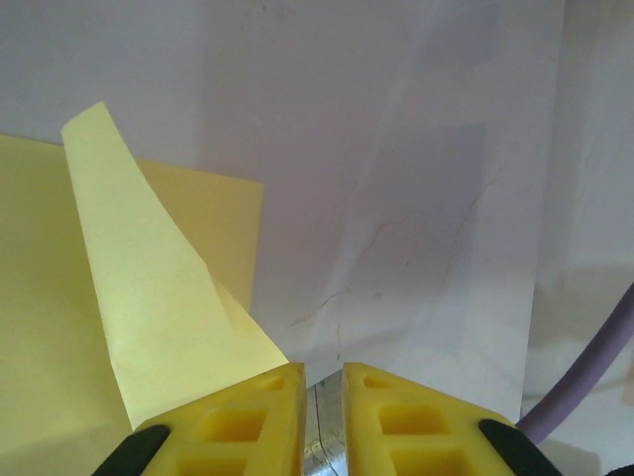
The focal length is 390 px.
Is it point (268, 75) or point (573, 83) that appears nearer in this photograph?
point (268, 75)

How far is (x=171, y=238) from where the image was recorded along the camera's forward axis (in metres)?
0.11

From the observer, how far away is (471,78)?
1.004ft

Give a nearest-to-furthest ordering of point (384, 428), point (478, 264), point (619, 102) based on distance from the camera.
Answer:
point (384, 428) < point (478, 264) < point (619, 102)

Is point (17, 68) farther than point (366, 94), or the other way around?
point (366, 94)

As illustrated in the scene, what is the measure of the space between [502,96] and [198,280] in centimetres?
35.7

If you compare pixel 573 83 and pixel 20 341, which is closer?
pixel 20 341

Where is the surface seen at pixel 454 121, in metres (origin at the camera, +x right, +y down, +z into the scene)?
(0.102, -0.086, 0.288)

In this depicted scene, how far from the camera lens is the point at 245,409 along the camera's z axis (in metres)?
0.07

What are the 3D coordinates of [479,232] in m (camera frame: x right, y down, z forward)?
(0.148, -0.004, 0.354)

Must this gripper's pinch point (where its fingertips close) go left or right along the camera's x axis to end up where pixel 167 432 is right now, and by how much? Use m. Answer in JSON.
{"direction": "left", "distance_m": 0.026}

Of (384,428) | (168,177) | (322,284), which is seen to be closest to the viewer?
(384,428)

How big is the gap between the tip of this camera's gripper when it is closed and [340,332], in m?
0.11

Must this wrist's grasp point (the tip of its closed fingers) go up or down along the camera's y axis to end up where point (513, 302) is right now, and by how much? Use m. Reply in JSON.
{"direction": "down", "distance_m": 0.044}

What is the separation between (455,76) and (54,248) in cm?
27.6

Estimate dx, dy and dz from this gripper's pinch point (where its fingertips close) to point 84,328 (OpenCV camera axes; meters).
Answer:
(-0.069, -0.008, 0.018)

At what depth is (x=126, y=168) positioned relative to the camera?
0.354 feet

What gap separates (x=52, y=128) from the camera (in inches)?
4.00

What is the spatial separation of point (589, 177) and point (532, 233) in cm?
16.3

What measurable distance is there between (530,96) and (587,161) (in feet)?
0.71

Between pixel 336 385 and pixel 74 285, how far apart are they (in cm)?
9.2

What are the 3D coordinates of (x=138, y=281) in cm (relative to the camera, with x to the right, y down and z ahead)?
(-5.0, 1.2, 10.9)

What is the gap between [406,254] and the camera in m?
0.25

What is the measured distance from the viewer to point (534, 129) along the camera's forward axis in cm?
46.4

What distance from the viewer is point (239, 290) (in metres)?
0.15

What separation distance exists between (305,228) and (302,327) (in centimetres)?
4.7

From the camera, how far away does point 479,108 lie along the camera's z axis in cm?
32.5
